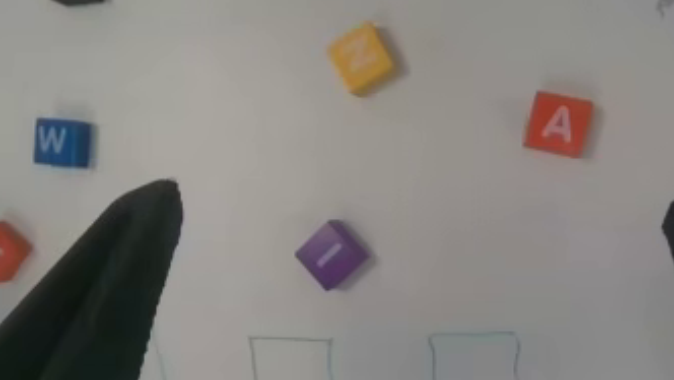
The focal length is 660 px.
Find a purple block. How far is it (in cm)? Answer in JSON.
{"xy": [331, 255], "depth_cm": 37.6}
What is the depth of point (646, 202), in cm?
35.3
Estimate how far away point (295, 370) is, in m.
0.401
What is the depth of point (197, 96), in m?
0.408
